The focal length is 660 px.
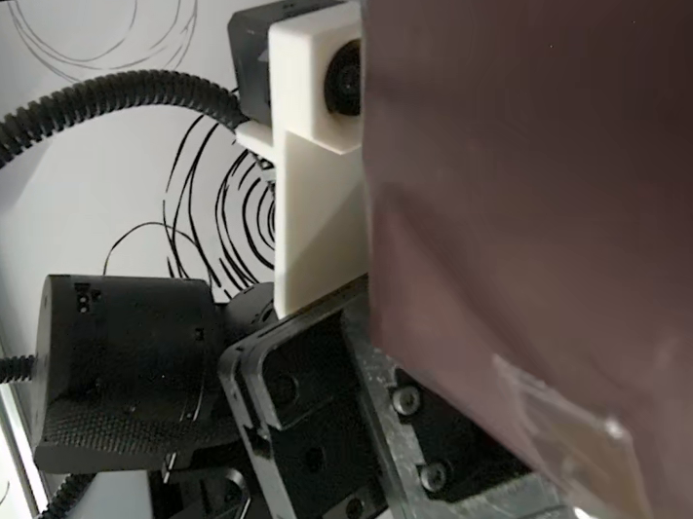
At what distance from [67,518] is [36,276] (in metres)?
0.458

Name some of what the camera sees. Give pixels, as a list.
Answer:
- clear tape strip (601, 511)

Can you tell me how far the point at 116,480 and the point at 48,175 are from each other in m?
0.475

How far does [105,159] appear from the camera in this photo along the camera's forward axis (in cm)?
70.1

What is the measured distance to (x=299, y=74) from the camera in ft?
0.527

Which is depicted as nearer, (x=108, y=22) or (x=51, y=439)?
(x=51, y=439)

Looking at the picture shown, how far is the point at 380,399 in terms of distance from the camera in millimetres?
175

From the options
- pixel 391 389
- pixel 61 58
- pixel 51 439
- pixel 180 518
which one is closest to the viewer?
pixel 391 389

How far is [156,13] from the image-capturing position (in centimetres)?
68.9

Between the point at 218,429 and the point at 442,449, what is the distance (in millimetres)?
104

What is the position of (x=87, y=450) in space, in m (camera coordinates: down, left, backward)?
(0.061, 0.091, -0.236)

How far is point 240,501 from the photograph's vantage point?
28.5cm

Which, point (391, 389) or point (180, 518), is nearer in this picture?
point (391, 389)

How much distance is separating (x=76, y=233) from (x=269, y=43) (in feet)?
1.974

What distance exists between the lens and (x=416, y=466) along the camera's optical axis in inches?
6.91

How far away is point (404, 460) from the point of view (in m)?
0.177

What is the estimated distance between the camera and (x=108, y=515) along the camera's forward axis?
297mm

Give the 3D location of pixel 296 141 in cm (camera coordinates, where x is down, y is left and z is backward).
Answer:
(-3.0, 1.3, -17.4)
